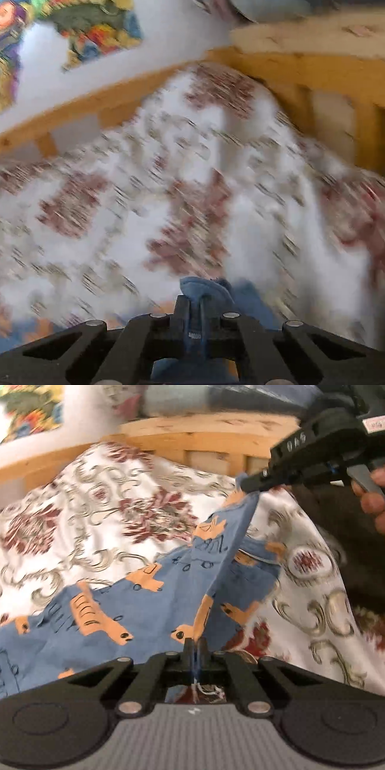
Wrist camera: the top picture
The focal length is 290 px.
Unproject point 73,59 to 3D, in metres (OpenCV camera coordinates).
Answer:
(-0.324, -0.377, 0.711)

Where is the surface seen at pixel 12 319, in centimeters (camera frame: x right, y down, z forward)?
(-25.8, 17.1, 32.9)

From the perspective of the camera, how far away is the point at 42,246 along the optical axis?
0.471 m

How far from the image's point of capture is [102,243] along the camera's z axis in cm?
44.0

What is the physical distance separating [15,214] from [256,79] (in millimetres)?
608

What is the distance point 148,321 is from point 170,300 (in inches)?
8.67

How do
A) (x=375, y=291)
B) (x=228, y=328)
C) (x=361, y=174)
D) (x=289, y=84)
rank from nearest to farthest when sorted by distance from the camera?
(x=228, y=328) → (x=375, y=291) → (x=361, y=174) → (x=289, y=84)

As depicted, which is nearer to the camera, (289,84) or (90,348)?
(90,348)

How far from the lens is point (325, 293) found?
17.0 cm

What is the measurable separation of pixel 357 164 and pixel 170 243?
282 mm

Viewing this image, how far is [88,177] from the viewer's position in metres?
0.564

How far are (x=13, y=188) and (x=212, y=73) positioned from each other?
54.5 centimetres

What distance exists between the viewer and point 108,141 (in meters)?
0.679

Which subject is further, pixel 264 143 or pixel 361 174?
pixel 264 143

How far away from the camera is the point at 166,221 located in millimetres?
422

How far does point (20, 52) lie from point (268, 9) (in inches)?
25.99

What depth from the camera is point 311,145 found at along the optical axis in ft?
1.220

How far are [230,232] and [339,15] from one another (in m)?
0.340

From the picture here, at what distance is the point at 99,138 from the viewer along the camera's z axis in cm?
71.8

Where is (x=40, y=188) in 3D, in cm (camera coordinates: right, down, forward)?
(-33.6, -1.7, 58.9)

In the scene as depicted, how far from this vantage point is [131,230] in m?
0.435

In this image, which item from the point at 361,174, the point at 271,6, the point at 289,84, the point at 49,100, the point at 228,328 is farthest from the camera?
the point at 49,100

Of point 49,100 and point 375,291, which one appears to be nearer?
point 375,291
